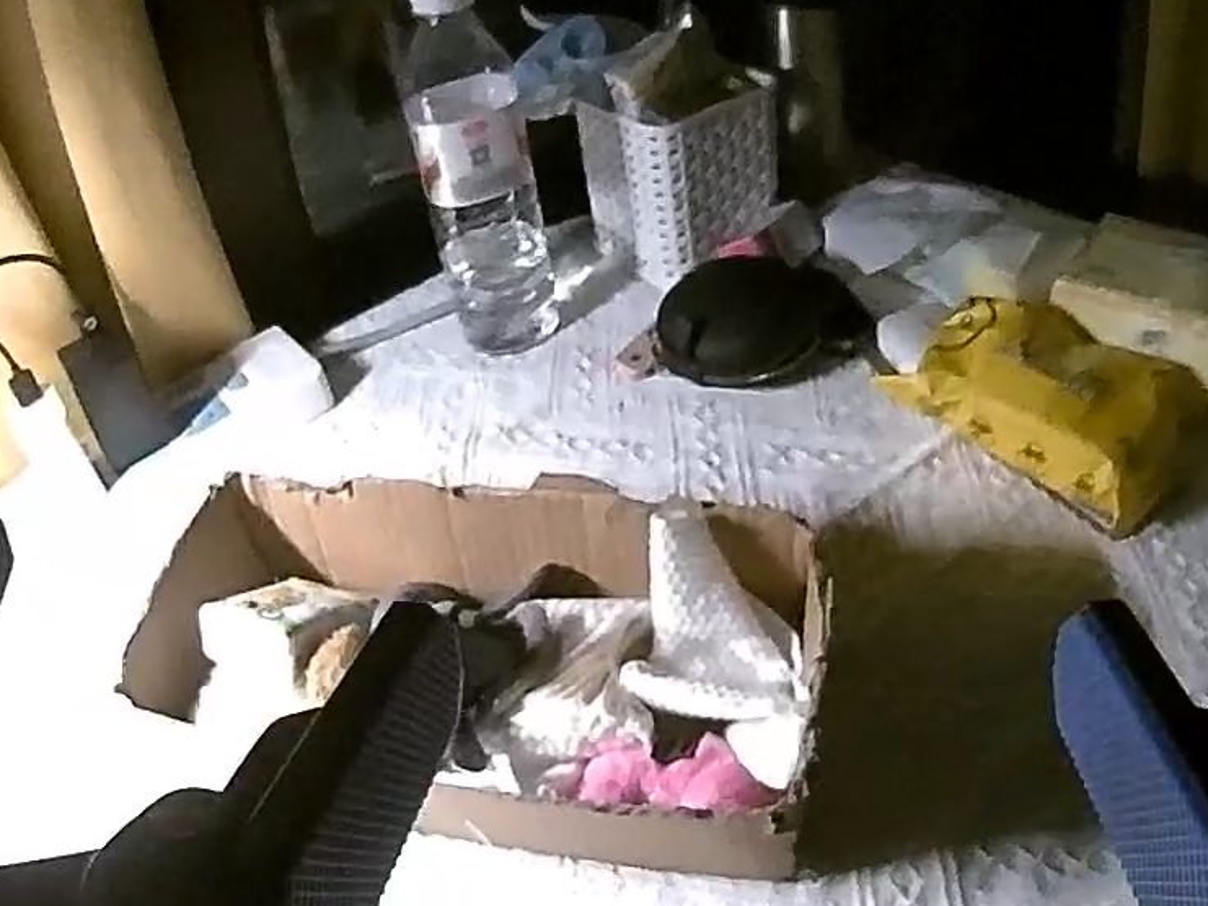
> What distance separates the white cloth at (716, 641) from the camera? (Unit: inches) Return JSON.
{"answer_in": 14.5}
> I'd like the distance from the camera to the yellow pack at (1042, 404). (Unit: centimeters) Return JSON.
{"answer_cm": 44.7}
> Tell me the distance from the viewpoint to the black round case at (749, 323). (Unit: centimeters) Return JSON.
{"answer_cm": 52.8}
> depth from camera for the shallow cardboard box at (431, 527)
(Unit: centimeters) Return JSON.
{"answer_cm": 40.1}
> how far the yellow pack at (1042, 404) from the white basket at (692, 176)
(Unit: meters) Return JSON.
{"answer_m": 0.253}
